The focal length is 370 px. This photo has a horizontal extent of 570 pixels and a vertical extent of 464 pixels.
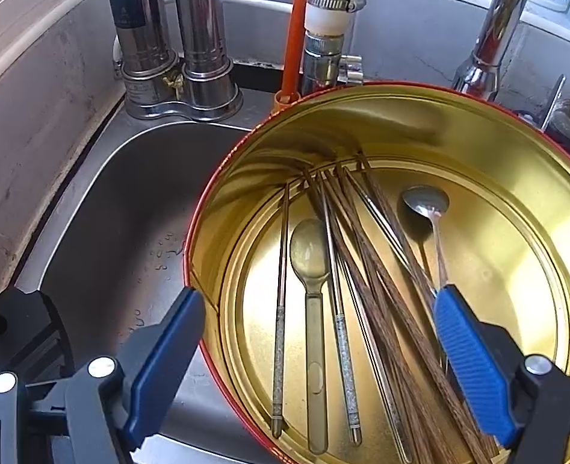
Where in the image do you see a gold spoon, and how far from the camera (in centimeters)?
(312, 279), 24.6 centimeters

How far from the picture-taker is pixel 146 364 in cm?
8.0

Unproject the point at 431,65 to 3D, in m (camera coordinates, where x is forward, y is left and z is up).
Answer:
(0.395, -0.179, 0.203)

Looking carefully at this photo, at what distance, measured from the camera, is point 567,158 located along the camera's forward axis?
0.203 metres

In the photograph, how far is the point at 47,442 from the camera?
0.068 m

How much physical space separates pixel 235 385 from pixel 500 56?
32.6 cm

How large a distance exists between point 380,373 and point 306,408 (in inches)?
1.97

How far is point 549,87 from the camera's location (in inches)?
14.14

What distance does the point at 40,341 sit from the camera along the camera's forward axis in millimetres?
242

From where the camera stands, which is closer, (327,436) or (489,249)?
(327,436)

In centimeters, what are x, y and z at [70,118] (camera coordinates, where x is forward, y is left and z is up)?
(35.3, 24.6, 12.1)

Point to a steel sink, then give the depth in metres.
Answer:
(111,225), 0.368 metres

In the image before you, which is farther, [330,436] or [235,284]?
[235,284]

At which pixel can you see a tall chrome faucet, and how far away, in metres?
(502, 2), 0.210 metres

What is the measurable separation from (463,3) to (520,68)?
118mm

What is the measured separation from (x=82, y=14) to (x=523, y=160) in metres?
0.459

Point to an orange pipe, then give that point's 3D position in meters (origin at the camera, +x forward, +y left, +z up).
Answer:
(294, 32), at (0.304, -0.006, 0.182)

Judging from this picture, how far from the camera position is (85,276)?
317 millimetres

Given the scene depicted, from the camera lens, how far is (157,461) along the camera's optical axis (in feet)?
0.730

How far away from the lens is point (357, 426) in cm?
19.2

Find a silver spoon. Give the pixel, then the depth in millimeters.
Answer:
(425, 202), 268 millimeters

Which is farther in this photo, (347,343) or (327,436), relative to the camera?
(347,343)
